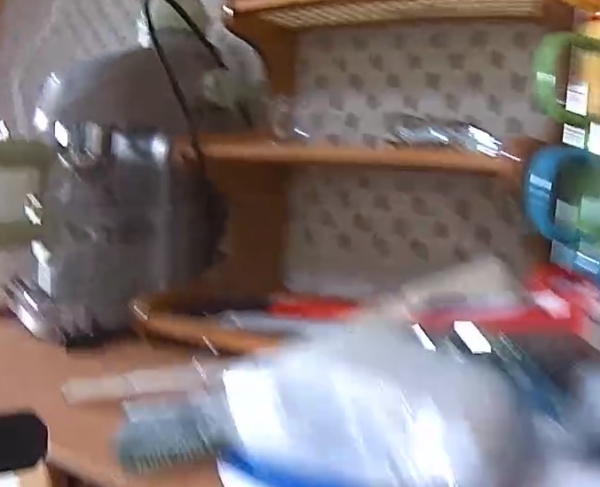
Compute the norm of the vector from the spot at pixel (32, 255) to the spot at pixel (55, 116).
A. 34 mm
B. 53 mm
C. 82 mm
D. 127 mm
D
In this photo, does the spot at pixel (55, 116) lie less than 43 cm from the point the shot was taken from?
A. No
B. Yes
A
